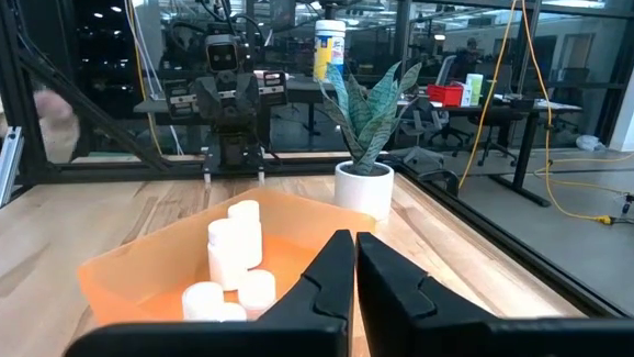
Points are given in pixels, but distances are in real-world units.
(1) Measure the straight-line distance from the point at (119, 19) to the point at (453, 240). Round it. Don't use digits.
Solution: three hundred thirty-eight centimetres
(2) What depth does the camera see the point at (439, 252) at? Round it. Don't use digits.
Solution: forty-seven centimetres
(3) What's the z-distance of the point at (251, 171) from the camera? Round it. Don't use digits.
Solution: seventy-two centimetres
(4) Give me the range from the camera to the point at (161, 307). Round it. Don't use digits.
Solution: thirty-five centimetres
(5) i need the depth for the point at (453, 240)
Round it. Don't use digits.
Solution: fifty centimetres
